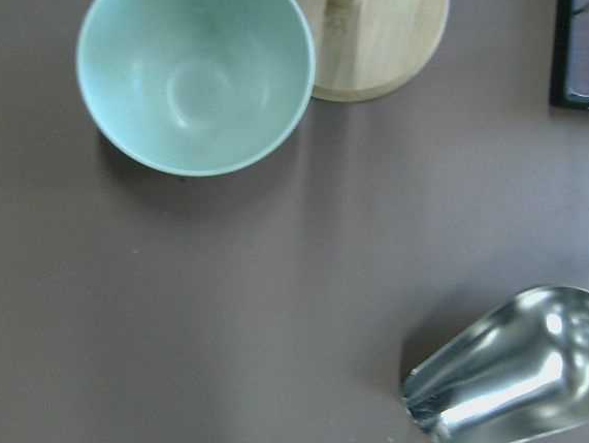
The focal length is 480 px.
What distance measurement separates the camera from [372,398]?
0.333 metres

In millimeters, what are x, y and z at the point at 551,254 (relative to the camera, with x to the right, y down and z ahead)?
(189, 24, 346)

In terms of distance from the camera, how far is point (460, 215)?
34.3 cm

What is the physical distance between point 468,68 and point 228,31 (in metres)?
0.175

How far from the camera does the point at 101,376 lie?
0.323 m

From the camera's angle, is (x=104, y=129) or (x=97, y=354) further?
(x=97, y=354)

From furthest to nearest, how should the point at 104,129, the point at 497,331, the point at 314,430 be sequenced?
the point at 314,430
the point at 497,331
the point at 104,129

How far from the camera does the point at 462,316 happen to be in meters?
0.340

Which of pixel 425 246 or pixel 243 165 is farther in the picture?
pixel 425 246

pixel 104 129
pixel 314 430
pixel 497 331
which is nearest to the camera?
pixel 104 129

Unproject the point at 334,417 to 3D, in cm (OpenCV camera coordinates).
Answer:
(2.8, 13.7, 33.1)

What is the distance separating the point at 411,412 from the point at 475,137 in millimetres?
202

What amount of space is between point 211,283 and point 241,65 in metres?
0.150

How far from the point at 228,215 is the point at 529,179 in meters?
0.221

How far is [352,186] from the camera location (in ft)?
1.111

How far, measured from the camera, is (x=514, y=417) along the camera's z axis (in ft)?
1.026

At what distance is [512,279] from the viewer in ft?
1.127

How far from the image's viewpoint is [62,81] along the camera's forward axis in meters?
0.329

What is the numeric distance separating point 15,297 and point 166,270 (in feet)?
0.326

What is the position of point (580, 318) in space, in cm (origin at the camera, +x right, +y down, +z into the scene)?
(19.1, 6.5, 31.2)

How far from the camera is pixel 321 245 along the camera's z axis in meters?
0.335

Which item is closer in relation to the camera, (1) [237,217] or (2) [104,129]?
(2) [104,129]

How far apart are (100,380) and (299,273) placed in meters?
0.151
